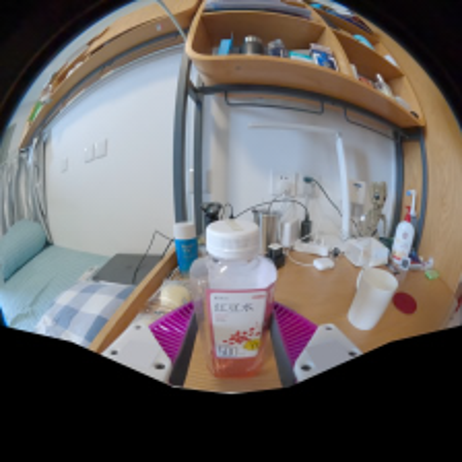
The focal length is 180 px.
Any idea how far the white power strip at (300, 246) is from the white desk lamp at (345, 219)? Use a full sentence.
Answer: distance from the white power strip at (300, 246) to the white desk lamp at (345, 219) is roughly 0.199m
